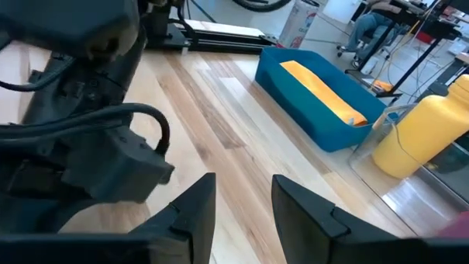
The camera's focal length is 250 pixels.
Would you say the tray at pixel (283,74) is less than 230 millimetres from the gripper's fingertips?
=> no
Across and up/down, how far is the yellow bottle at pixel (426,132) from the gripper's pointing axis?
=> Move the gripper 30.6 centimetres to the right and 6.8 centimetres down.
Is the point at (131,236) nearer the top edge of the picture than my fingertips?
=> No.
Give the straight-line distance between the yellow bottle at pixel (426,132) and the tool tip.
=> Around 41.4 centimetres, I'd say.
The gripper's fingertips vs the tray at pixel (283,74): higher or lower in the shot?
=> In the shot, the gripper's fingertips appear lower than the tray at pixel (283,74).
